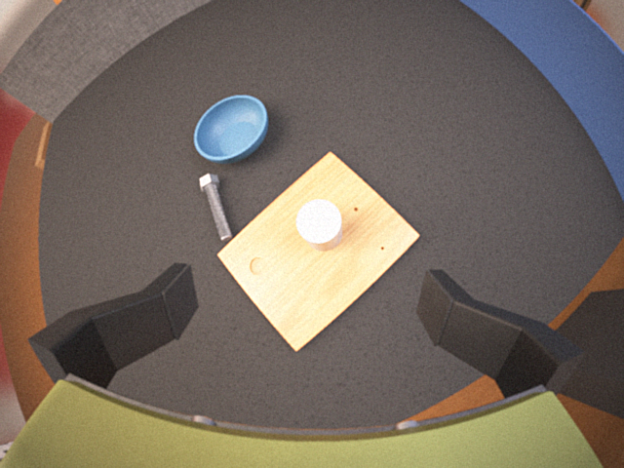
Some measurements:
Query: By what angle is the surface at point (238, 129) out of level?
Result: 0 deg
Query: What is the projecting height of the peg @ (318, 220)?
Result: 58 millimetres
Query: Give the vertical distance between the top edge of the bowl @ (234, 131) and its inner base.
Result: 35 millimetres
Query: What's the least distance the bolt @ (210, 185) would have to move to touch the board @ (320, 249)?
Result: 4 millimetres
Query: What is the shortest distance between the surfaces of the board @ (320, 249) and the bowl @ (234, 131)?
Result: 73 millimetres
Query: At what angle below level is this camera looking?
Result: 75 deg
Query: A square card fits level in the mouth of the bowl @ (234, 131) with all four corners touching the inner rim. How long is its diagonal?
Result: 105 millimetres
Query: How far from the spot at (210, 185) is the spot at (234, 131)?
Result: 101 millimetres
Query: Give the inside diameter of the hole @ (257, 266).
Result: 22 millimetres
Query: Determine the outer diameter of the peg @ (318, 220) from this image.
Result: 43 millimetres
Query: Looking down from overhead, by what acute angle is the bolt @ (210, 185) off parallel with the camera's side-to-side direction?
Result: 66 deg
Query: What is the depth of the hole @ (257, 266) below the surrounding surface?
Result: 5 millimetres
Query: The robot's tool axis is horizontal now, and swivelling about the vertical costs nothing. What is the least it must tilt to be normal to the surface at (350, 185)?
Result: 90 deg
